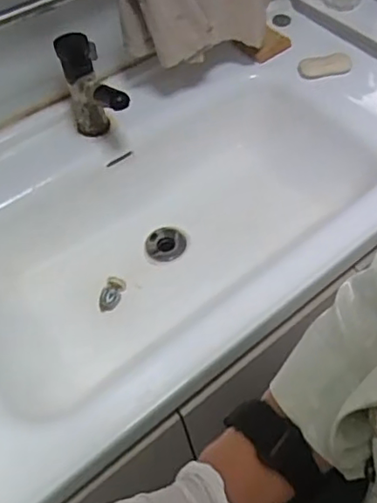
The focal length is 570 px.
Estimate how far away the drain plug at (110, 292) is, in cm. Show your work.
Edges: (117, 277), (102, 312)
Real size ≈ 5.6 cm
Size in the image = √((117 − 102)² + (312 − 277)²) = 38 px
Distance = focal length × real size / size in the image = 570 × 5.6 / 38 = 84.0 cm
